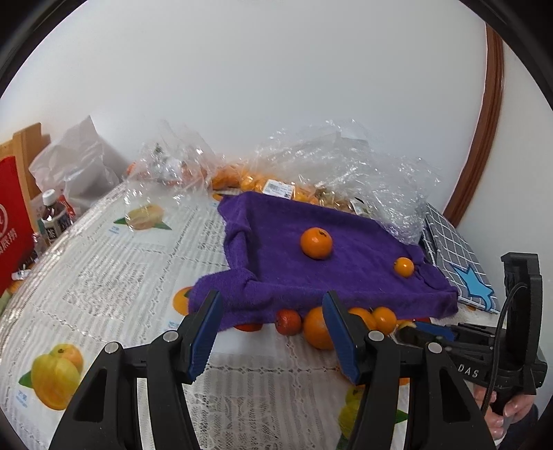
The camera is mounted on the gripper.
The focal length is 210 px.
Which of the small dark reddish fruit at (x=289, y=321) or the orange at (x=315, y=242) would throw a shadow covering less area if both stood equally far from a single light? The small dark reddish fruit
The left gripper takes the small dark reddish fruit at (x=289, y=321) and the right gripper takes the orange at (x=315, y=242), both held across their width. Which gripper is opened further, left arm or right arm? Right arm
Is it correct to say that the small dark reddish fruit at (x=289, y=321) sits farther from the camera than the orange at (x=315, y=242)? No
